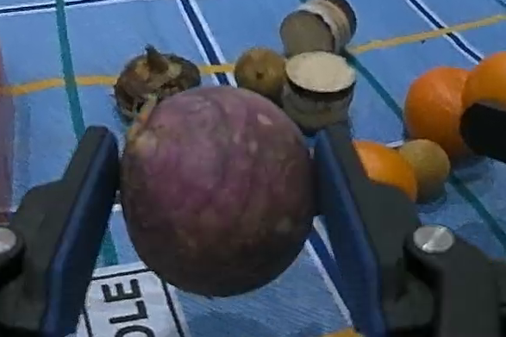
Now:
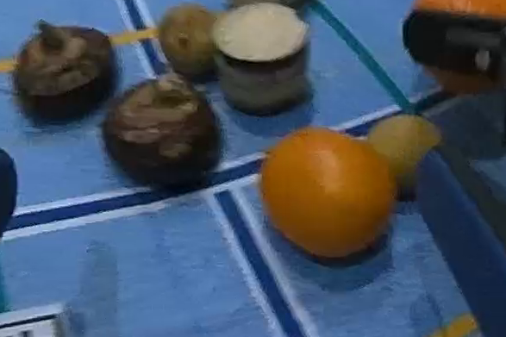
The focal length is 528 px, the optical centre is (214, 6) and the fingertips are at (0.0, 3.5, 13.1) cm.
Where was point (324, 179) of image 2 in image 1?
[375, 172]
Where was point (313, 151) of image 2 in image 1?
[363, 155]
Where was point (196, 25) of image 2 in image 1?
[269, 63]
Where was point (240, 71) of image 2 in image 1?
[305, 99]
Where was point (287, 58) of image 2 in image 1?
[342, 91]
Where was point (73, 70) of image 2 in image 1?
[173, 86]
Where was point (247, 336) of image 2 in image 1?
[310, 287]
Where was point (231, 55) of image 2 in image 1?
[301, 86]
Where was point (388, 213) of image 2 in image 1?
[414, 203]
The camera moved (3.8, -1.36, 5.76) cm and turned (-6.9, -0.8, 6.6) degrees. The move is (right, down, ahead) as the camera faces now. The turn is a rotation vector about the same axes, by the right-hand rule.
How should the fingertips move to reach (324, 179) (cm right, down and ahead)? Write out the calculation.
Match in image 1: (375, 172)
Lens distortion: noticeable, but triangulation still works here
Corrected for the turn = (375, 172) rotated by (6.9, 0.8, -6.6) degrees = (393, 86)
Shift in y = 86 − 179 = -93 px
Pixels from centre = 86 − 6 = 80 px
Depth = (focal length × move down − pixels from centre × move ahead) ÷ shift = (528 × (-1.36) − 80 × 5.76) ÷ (-93) = (-718.08 − 460.8) ÷ (-93) = -1178.88 ÷ (-93) = 12.7 cm
Right of the camera ≈ 2.8 cm
Down from the camera ≈ 4.4 cm
From the fingertips = (right, down, depth) − fingertips = (2.8, 4.4, 12.7) − (0.0, 3.5, 13.1) = (2.8, 0.9, -0.4) cm
If I closed now, would that point be between the fingertips? maybe
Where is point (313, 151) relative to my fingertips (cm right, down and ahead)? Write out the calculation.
Match in image 1: (363, 155)
Lens distortion: noticeable, but triangulation still works here
Corrected for the turn = (363, 155) rotated by (6.9, 0.8, -6.6) degrees = (380, 71)
Shift in y = 71 − 151 = -80 px
Pixels from centre = 71 − 6 = 65 px
Depth = (focal length × move down − pixels from centre × move ahead) ÷ shift = (528 × (-1.36) − 65 × 5.76) ÷ (-80) = (-718.08 − 374.4) ÷ (-80) = -1092.48 ÷ (-80) = 13.7 cm
Right of the camera ≈ 2.6 cm
Down from the camera ≈ 3.9 cm
From the fingertips = (right, down, depth) − fingertips = (2.6, 3.9, 13.7) − (0.0, 3.5, 13.1) = (2.6, 0.4, 0.6) cm
If I closed now, would that point be between the fingertips? maybe
